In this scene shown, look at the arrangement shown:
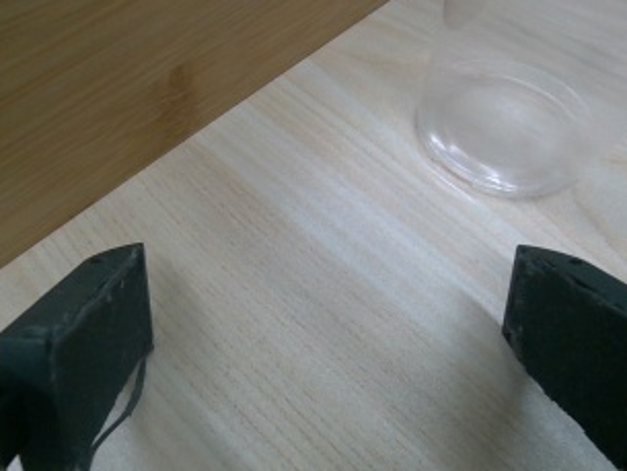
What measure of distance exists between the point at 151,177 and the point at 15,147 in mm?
36

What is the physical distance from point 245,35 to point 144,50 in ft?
0.103

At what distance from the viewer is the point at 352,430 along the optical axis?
92mm

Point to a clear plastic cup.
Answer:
(502,126)

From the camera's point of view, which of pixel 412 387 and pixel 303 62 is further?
pixel 303 62

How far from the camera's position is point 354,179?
12.3 centimetres

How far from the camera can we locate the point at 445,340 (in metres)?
0.102

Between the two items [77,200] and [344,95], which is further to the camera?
[344,95]

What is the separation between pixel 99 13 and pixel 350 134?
0.071 metres

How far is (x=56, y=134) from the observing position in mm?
94

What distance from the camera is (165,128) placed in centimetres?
11.8

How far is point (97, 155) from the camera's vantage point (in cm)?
10.6

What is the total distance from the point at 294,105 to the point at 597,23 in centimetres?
7.7

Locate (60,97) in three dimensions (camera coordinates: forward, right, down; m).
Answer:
(0.089, -0.053, -0.029)

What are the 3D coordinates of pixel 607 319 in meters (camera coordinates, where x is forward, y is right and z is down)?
(0.067, 0.042, 0.012)

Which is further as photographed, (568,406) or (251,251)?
(251,251)

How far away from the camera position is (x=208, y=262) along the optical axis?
109 millimetres

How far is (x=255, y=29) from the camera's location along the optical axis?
0.121 meters
